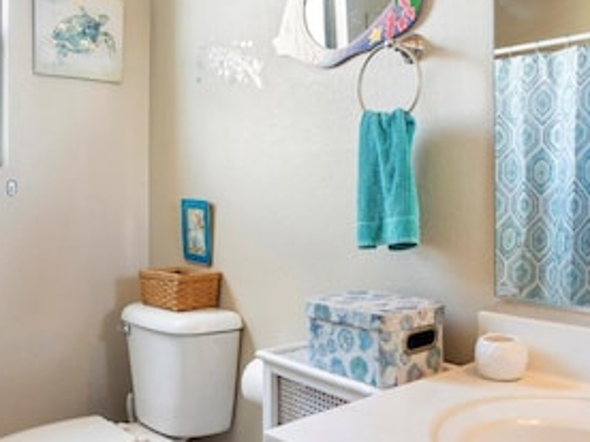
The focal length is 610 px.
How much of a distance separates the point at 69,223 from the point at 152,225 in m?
0.31

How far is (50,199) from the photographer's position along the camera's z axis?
2.21m

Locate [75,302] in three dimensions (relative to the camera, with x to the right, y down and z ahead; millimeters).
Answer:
(-777, 289, 2274)

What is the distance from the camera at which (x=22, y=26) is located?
2.13 metres

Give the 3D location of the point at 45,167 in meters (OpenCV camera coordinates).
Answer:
(-0.85, -0.19, 2.19)

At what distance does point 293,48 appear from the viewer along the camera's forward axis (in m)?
1.71

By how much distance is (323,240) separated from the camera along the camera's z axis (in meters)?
1.64

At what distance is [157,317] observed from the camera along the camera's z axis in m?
1.98

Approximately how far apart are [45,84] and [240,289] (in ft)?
3.28

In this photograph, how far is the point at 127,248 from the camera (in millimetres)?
2391

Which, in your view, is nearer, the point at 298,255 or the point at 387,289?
the point at 387,289

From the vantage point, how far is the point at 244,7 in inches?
75.3

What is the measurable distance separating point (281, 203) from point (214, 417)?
0.73m

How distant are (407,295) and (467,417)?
460mm

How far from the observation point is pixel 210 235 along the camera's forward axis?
208 cm

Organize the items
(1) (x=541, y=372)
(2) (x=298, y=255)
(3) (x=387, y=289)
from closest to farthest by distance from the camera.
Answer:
(1) (x=541, y=372)
(3) (x=387, y=289)
(2) (x=298, y=255)

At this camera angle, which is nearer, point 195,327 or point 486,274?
point 486,274

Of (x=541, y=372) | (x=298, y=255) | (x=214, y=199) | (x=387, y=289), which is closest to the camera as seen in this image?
(x=541, y=372)

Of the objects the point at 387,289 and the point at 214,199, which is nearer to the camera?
the point at 387,289

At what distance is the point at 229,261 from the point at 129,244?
57 cm

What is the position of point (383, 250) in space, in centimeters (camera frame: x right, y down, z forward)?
(22, 7, 147)

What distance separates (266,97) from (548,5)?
0.89 metres

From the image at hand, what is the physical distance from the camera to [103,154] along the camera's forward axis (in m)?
2.32
